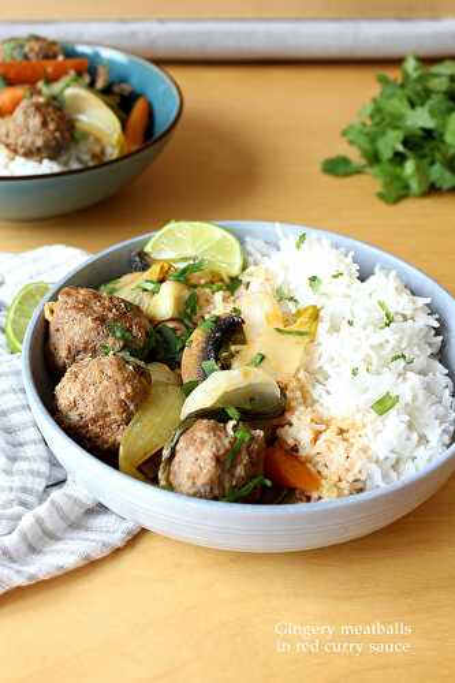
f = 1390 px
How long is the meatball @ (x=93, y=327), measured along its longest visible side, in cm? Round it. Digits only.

4

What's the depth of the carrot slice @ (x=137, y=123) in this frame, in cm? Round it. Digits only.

86

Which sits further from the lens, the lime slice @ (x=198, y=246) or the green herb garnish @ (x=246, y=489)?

lime slice

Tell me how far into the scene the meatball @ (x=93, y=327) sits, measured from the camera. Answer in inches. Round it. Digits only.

24

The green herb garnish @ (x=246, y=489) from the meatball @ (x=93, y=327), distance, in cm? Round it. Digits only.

11

